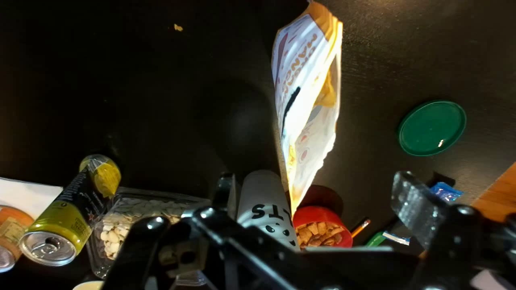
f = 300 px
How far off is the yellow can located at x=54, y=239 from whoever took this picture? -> The camera is 31.1 centimeters from the yellow can located at x=54, y=239.
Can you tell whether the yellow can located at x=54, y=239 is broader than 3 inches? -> No
